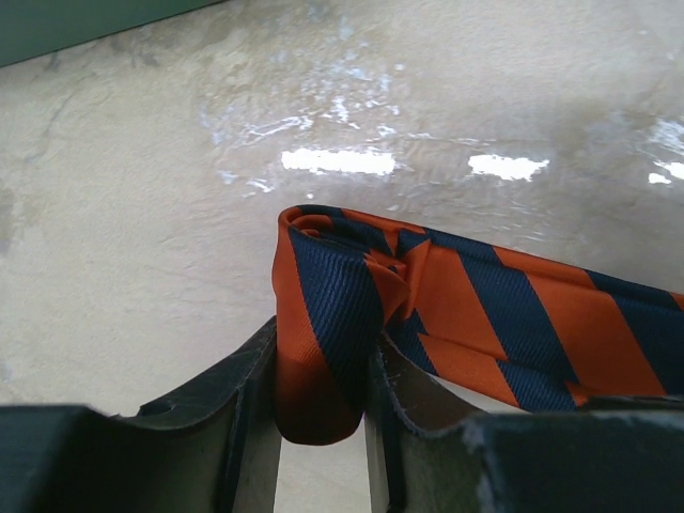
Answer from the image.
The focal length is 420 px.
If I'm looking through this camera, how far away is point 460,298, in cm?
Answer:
approximately 16.1 cm
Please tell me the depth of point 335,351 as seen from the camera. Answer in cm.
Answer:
approximately 10.4 cm
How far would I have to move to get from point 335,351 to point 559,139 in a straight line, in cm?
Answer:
approximately 11.5 cm
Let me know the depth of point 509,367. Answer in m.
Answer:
approximately 0.160 m
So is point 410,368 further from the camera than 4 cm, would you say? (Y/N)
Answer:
Y
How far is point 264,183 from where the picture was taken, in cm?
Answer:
approximately 18.3 cm
